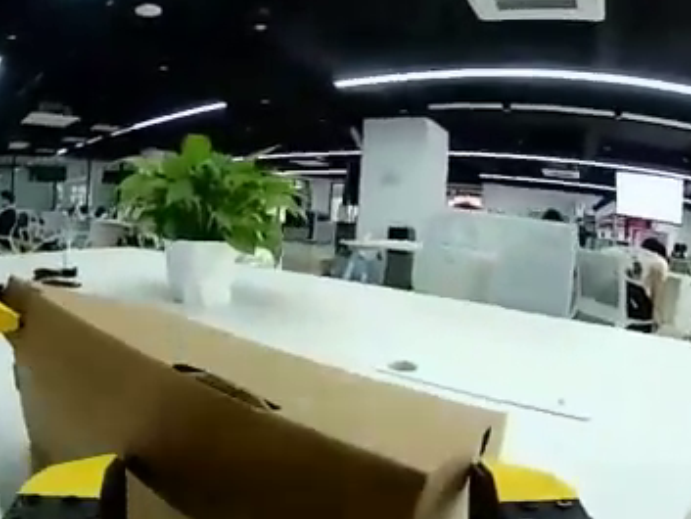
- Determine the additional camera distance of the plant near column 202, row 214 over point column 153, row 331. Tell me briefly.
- That's about 0.57m.
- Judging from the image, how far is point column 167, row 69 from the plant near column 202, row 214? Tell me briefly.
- Just about 4.05m.
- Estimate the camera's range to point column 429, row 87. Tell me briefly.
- Estimated at 4.45m.
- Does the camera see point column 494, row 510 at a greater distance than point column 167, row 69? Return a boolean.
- False
